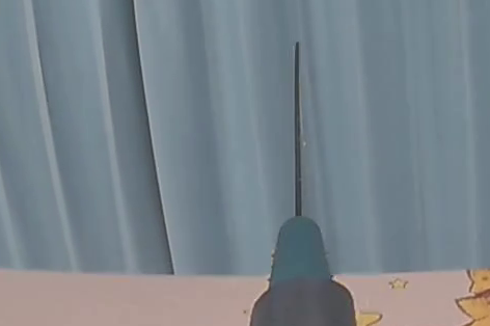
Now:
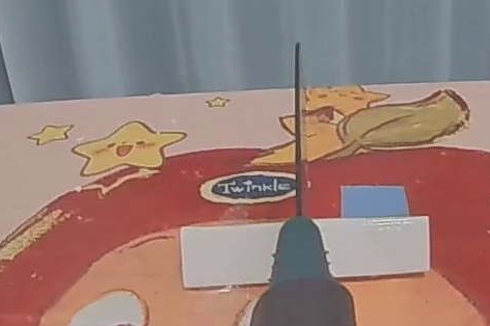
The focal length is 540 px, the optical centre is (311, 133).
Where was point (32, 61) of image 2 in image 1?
[189, 217]
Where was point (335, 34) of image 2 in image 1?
[465, 196]
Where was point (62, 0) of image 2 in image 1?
[217, 162]
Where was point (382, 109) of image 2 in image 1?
out of view
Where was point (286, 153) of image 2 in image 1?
out of view
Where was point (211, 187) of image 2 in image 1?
out of view
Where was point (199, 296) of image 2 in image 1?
out of view
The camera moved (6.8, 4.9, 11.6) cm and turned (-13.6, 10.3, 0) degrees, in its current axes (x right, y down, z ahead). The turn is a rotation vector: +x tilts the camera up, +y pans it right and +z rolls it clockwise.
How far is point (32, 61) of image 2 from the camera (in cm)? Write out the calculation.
In image 1: (189, 217)
Lens distortion: too large to triangulate
Depth ≈ 93.8 cm
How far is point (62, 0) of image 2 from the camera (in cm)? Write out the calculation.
In image 1: (217, 162)
Lens distortion: too large to triangulate
Depth ≈ 92.6 cm
